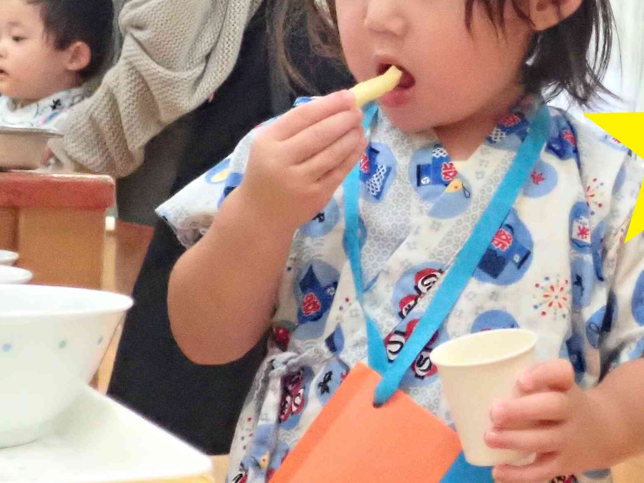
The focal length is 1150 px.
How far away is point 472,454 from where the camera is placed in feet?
2.66

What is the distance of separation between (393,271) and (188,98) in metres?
0.52

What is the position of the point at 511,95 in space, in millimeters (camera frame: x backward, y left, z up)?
(-1037, -173, 134)

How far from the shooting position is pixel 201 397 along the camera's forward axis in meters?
1.14

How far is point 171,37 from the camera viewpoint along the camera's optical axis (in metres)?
1.40

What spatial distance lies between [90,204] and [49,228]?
0.14 ft

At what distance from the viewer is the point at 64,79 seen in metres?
2.14

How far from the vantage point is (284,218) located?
0.90m

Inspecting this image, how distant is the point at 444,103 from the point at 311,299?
0.67ft

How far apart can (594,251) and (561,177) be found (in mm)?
72

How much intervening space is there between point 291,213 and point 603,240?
0.28 meters

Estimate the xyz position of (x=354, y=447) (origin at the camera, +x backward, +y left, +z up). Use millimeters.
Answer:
(-887, -25, -156)

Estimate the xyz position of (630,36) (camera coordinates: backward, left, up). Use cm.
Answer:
(-600, -166, 110)

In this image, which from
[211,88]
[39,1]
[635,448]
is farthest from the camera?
[39,1]

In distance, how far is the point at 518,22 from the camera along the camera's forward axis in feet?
3.15

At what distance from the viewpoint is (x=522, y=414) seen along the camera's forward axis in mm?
775

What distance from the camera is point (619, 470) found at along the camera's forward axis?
8.55 ft

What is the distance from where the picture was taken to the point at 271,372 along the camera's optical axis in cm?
98

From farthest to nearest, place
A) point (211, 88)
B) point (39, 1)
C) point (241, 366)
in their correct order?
point (39, 1) → point (211, 88) → point (241, 366)

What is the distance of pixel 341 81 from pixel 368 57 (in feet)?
1.28

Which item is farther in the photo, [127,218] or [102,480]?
[127,218]

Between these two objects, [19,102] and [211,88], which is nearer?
[211,88]

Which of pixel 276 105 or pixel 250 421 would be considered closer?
pixel 250 421
